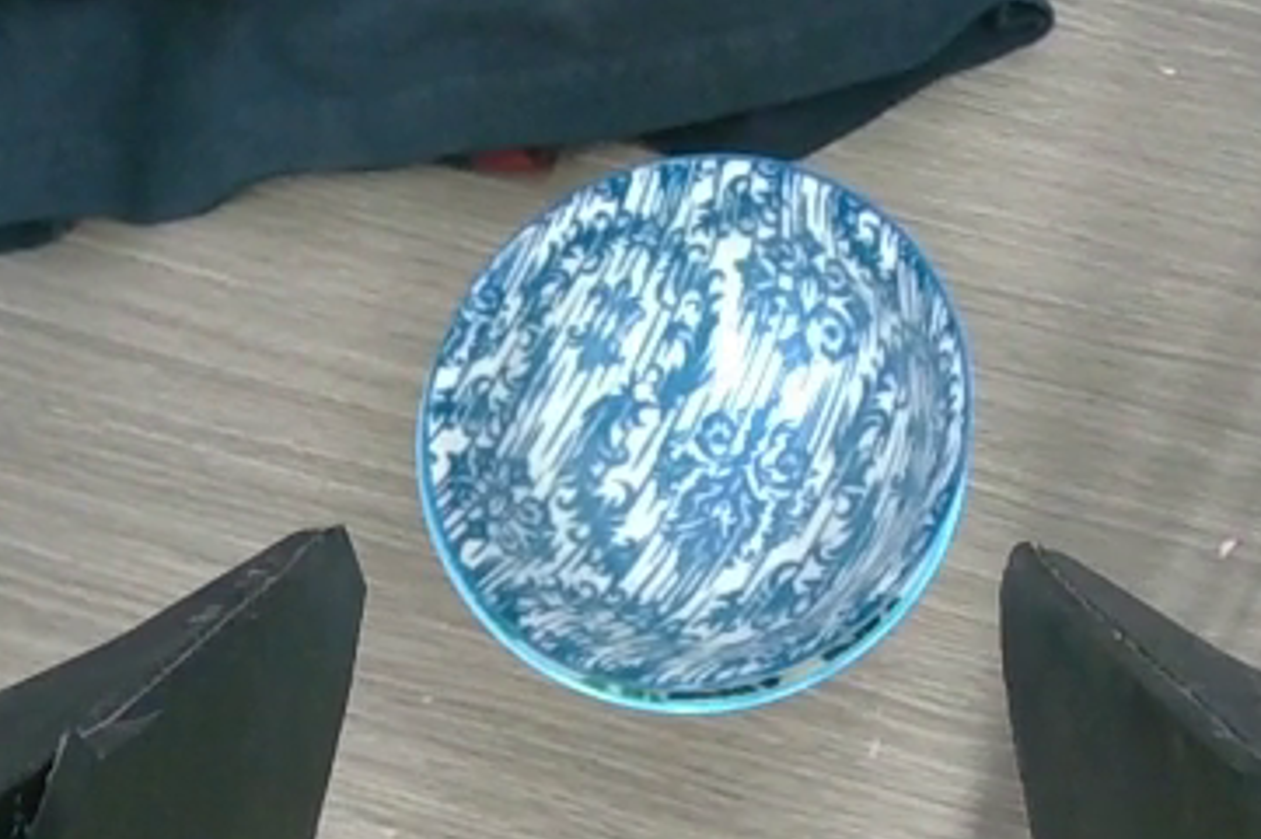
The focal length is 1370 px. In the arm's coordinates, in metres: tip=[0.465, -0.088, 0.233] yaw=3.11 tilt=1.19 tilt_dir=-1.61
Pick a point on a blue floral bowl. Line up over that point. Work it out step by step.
Blue floral bowl: at (689, 442)
Spot straight below the gripper: (651, 702)
Gap right in the image ≈ 0.009 m
Gap up in the image ≈ 0.066 m
Image right, in the arm's axes = (cos(yaw), sin(yaw)) = (cos(3.11), sin(3.11)) = (-1.000, 0.032)
Image up, in the arm's axes = (-sin(yaw), cos(yaw)) = (-0.032, -1.000)
Move = gap right × image right + gap up × image up = 0.009 × (-1.000, 0.032) + 0.066 × (-0.032, -1.000) = (-0.011, -0.066) m
New position = tip + move = (0.465, -0.088) + (-0.011, -0.066) = (0.454, -0.154) m
Distance to move = √((-0.011)² + (-0.066)²) = 0.067 m
Lined up before moving (within 0.02 m)? 0.067 ≥ 0.02, so no
